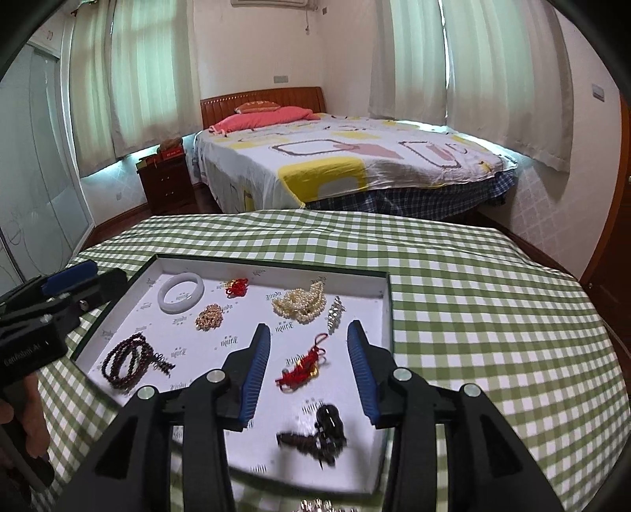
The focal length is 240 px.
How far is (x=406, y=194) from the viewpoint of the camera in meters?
0.64

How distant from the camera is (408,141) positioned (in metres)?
0.85

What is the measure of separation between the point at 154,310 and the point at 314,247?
241 mm

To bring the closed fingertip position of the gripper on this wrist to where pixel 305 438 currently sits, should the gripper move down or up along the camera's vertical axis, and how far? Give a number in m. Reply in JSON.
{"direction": "down", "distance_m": 0.087}

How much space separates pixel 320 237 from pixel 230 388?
0.30m

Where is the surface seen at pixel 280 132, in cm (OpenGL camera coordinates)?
(-15.2, 77.2, -118.6)

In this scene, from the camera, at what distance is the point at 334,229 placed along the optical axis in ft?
1.41

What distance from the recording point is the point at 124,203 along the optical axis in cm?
189.5

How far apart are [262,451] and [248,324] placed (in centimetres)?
13.7

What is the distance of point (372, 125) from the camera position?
131.6cm

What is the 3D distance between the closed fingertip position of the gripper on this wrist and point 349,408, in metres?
0.09

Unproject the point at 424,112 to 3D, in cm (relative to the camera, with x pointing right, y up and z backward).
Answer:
(82.6, 112.0, -129.3)

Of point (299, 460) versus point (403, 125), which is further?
point (403, 125)

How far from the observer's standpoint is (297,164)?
51.2 cm

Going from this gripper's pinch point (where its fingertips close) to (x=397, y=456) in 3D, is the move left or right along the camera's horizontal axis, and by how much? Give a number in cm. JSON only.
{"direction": "right", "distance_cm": 2.3}

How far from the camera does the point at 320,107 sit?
234.9 cm

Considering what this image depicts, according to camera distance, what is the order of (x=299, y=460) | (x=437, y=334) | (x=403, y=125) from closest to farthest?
(x=299, y=460), (x=437, y=334), (x=403, y=125)

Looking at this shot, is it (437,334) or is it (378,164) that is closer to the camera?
(437,334)

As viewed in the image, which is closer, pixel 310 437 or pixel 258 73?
pixel 310 437

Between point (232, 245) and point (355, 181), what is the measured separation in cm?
33.4

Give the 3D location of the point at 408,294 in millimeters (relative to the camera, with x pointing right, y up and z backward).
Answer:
(120, -28, -271)

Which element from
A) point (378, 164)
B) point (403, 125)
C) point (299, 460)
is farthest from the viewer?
point (403, 125)

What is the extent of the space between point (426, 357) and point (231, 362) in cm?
19.1

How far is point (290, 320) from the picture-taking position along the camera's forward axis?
0.25 metres

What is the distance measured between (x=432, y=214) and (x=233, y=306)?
0.78m

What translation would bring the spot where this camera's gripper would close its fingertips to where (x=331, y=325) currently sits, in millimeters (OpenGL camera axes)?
(24, -19, -111)

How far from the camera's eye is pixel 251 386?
0.08 metres
